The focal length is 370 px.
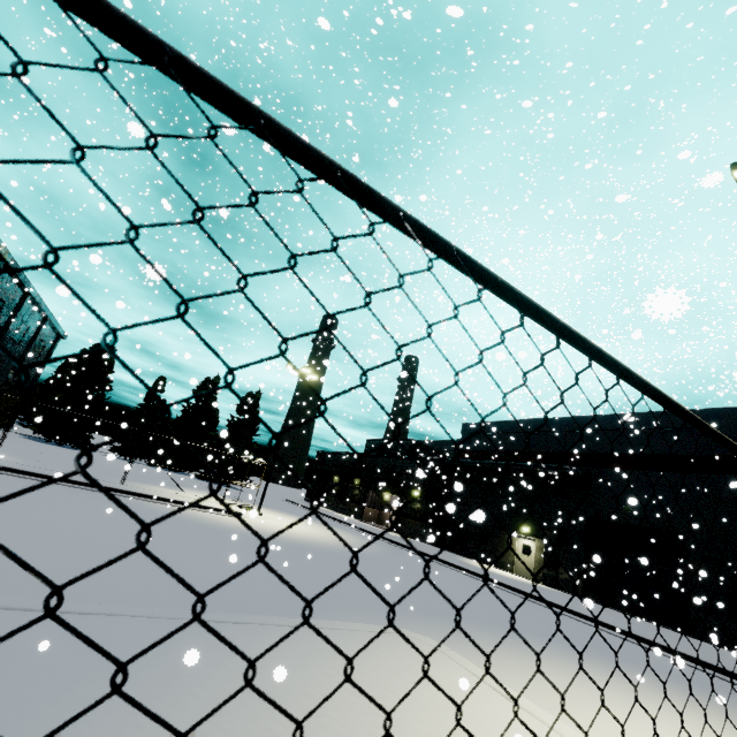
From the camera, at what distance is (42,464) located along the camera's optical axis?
1998 cm

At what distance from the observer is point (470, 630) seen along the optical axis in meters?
9.86

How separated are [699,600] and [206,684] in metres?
7.53

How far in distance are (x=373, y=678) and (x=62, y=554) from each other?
282 inches

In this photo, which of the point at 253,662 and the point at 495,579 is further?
the point at 495,579

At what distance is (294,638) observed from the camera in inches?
232

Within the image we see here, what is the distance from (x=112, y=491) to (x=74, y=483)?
159 centimetres

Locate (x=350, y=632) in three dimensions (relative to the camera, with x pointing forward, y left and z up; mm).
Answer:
(6754, 327, -4844)

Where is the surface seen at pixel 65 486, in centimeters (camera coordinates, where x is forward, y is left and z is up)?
(1655, 1363, -530)

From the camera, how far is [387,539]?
2747 centimetres

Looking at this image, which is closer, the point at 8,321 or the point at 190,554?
the point at 190,554

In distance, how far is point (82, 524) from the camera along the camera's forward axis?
35.3 ft

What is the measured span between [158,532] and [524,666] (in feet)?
36.8

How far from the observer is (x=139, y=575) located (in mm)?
7820

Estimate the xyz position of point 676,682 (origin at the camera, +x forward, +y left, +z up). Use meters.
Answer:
(9.84, -8.22, -8.38)

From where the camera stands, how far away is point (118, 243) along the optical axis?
0.46 meters

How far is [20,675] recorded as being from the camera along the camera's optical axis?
3.52m

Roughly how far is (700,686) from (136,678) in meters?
14.0

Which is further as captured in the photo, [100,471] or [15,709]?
[100,471]

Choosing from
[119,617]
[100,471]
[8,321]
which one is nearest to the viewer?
[119,617]

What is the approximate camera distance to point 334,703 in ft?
14.4

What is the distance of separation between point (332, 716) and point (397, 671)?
6.31 feet

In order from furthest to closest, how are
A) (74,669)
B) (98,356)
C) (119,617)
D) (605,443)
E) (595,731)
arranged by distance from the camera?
(98,356) → (605,443) → (595,731) → (119,617) → (74,669)
